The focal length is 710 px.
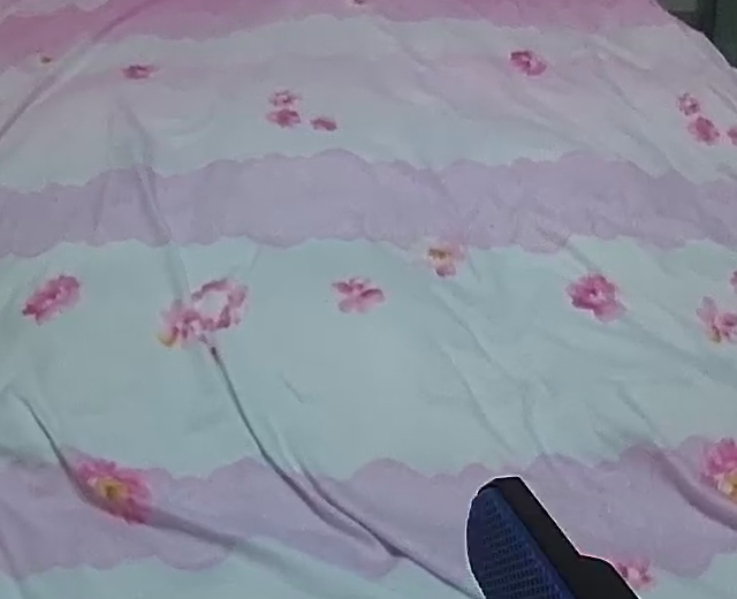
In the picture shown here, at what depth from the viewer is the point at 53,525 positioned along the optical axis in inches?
19.98

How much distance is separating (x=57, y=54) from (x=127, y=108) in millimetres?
306

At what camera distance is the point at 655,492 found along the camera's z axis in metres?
0.546

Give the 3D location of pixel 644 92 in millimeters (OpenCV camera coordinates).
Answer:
(401, -279, 926)

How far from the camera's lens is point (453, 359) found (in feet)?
2.095

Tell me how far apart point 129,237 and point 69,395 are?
0.210 meters

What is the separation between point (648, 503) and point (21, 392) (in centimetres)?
55.4

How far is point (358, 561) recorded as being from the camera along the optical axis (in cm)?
49.5

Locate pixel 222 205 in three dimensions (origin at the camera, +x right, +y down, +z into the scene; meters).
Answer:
(-0.158, -0.103, 0.764)

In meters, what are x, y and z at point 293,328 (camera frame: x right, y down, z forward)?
(-0.069, 0.027, 0.651)

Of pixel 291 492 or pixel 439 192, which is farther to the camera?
pixel 439 192

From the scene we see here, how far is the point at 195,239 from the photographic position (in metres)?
0.729

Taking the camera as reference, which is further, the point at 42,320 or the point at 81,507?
the point at 42,320

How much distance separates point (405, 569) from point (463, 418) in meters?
0.150

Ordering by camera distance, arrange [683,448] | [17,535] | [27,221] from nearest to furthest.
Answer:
[17,535]
[683,448]
[27,221]

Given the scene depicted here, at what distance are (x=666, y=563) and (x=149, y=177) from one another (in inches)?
26.37

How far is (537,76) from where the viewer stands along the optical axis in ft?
3.136

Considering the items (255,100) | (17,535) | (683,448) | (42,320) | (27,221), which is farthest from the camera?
(255,100)

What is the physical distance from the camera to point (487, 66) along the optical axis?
0.977m

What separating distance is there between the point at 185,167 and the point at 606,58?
2.125ft

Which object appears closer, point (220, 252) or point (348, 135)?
point (220, 252)

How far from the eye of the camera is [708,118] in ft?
2.892

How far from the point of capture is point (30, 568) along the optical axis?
0.474 m
